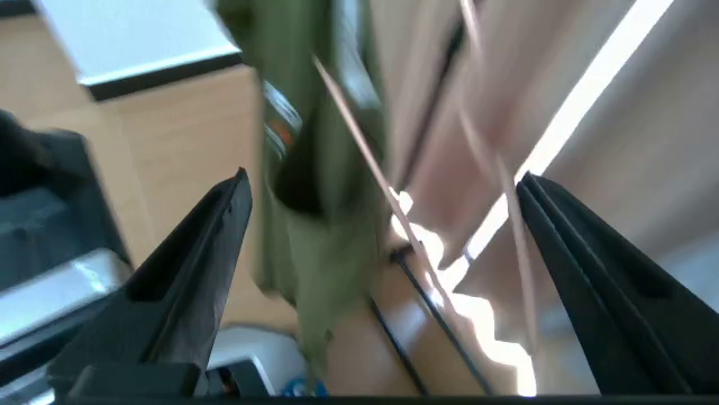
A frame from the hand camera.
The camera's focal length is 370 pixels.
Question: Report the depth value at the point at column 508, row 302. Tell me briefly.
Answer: Its depth is about 0.9 meters.

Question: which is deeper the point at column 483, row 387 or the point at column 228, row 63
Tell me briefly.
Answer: The point at column 228, row 63 is deeper.

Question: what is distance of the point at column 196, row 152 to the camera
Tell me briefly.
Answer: Roughly 1.5 meters.

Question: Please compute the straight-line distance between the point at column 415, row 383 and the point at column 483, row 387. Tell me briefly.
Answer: About 0.2 meters apart.

